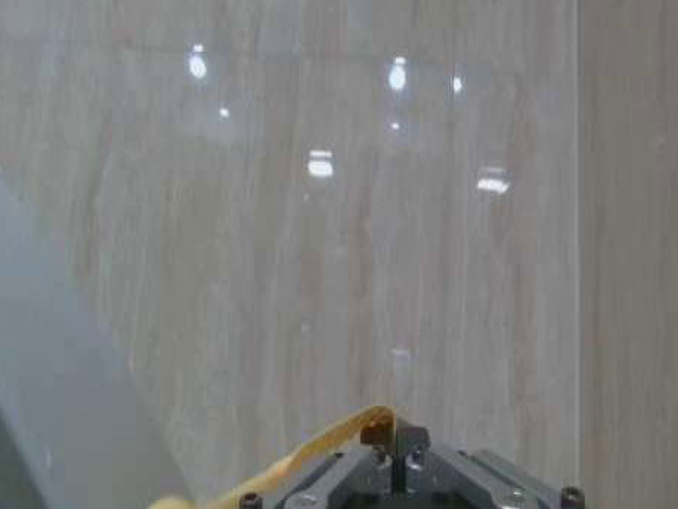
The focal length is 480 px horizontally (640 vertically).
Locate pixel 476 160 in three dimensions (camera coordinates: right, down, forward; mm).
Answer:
(203, -104, 693)

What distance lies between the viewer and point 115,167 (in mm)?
752

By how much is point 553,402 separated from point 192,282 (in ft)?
1.741

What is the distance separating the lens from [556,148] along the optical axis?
0.682 meters

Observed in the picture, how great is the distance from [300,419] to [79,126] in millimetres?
481

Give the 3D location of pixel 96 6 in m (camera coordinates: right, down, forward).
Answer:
(-0.380, -0.292, 0.796)

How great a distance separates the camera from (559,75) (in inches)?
27.54

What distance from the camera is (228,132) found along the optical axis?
2.429ft

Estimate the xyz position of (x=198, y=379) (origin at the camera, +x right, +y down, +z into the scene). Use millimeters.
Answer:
(-200, 136, 689)

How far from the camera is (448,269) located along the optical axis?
0.674 m

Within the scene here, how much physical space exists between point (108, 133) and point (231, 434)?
394mm

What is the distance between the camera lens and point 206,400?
0.684 metres

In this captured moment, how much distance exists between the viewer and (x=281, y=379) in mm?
676

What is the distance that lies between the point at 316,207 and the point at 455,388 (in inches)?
11.04

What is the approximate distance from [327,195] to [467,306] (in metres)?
0.237

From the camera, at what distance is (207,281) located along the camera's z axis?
0.709 metres

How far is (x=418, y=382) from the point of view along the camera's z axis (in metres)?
0.655

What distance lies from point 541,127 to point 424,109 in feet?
0.570
